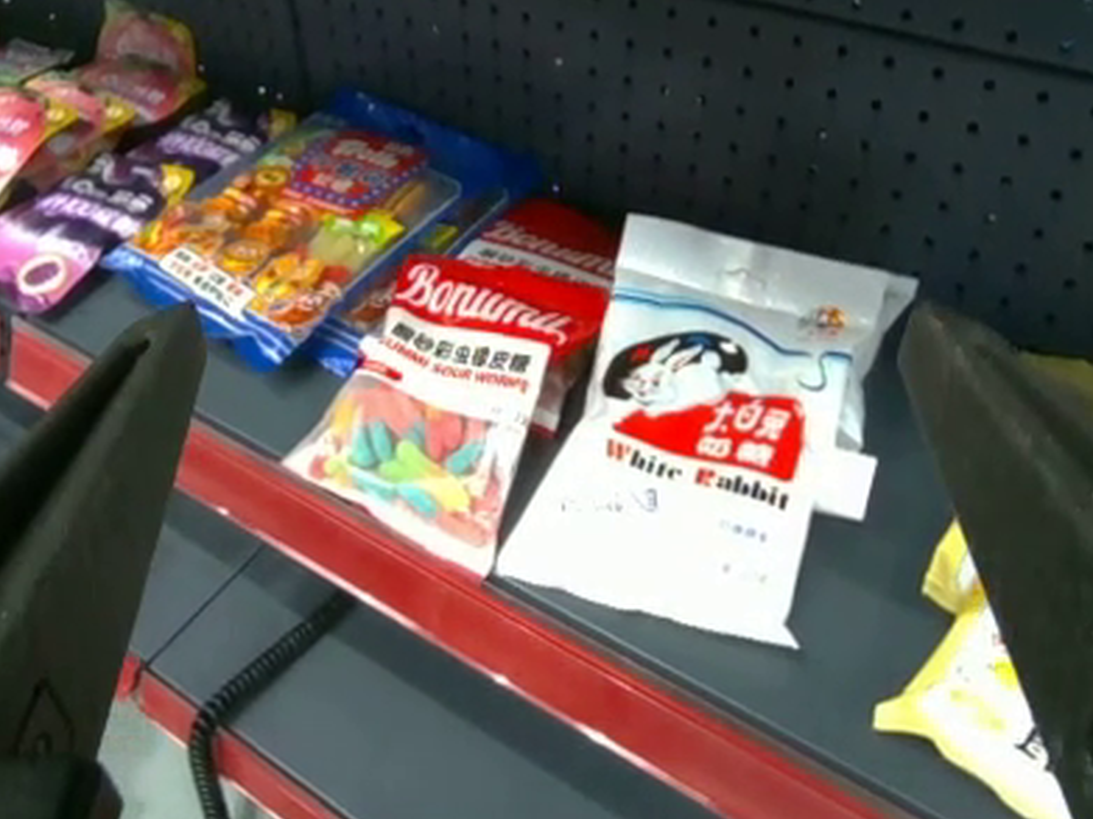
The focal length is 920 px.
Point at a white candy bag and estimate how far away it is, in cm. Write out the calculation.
Location: (700, 465)
Endpoints: (587, 399), (869, 469)
Span in pixels = sqrt((869 - 587)**2 + (469 - 399)**2) = 291 px
Physical span ~ 14.0 cm
Depth = focal length * physical span / span in pixels = 920 * 14.0 / 291 = 44.3 cm
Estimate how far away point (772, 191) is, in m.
0.568
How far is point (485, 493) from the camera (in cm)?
45.9
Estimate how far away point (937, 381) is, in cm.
11.9
